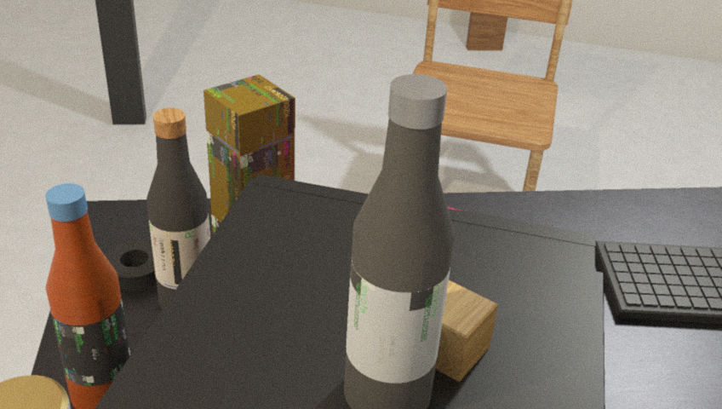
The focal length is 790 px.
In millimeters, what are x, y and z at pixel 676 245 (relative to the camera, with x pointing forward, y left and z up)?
(991, -393, -52)

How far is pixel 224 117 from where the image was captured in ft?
2.714

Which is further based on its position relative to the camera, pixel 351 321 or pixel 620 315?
pixel 620 315

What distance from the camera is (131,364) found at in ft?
1.821

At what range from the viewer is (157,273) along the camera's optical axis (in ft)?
2.755

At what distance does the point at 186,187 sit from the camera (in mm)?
780

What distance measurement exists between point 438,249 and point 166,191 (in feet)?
1.324

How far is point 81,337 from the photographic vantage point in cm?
68.9

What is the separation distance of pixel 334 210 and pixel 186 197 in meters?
0.161

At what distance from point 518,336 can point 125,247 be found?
1.678ft

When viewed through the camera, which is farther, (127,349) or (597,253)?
(597,253)

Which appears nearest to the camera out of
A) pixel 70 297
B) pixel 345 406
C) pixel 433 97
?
pixel 433 97

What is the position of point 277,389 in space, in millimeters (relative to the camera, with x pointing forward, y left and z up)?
(543, 57, -126)

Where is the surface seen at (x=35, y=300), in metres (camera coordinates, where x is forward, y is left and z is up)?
(2.184, 0.895, -0.263)

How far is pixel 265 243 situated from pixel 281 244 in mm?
14

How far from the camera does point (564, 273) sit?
0.664 metres

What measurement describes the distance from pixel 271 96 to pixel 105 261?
258 millimetres

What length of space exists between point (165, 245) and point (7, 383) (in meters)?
0.218

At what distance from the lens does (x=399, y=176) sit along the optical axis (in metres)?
0.431

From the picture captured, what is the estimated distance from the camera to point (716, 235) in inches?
40.87

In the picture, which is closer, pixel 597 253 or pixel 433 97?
pixel 433 97

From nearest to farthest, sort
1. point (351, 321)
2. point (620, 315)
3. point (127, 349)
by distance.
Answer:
point (351, 321) → point (127, 349) → point (620, 315)

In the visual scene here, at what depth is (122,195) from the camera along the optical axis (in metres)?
2.616
